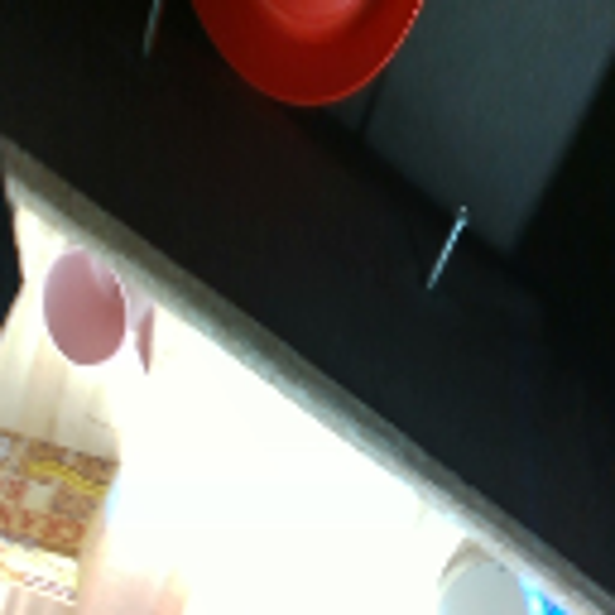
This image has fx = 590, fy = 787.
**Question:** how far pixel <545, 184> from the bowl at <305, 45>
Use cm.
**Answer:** roughly 13.4 centimetres

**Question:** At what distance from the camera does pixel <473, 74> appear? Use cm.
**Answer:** It's roughly 29.7 centimetres from the lens.

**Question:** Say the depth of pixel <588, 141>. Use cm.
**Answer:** 30.1 centimetres from the camera.

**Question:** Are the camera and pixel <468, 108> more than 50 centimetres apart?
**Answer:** No.

